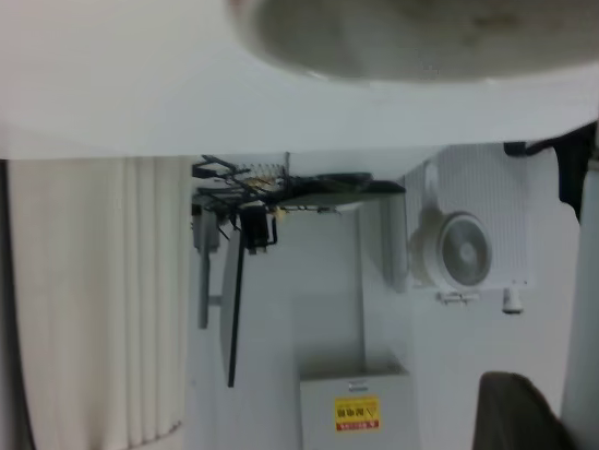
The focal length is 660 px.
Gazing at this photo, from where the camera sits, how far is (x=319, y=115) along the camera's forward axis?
566mm

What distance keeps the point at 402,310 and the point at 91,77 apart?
6.838 feet

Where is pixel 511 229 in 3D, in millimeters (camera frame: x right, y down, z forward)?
(779, 19, 2462)

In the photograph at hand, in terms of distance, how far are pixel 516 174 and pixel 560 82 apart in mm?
2094

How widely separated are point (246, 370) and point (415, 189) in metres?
0.854

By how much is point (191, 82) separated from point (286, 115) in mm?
122

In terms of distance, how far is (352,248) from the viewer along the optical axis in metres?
2.396

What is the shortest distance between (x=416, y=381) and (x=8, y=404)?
188.1 cm

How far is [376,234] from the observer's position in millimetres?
2417

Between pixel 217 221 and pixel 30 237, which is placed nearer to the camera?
pixel 30 237

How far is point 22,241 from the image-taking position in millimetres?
671

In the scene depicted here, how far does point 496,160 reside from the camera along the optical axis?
246.9 centimetres

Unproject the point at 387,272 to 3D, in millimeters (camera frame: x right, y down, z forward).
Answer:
(322, 173, 2415)

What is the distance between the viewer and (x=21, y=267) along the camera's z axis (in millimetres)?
672

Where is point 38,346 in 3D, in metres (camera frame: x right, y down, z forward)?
(-0.265, 0.124, 0.676)

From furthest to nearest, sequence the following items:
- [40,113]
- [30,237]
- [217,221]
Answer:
[217,221] > [30,237] > [40,113]

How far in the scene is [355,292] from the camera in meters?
2.388

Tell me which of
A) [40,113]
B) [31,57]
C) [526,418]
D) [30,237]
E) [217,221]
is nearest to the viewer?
[526,418]

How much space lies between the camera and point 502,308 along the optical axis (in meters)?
2.483

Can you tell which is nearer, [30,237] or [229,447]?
[30,237]

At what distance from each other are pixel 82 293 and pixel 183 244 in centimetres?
14.4

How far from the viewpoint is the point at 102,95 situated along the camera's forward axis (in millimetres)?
477

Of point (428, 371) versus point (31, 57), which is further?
point (428, 371)
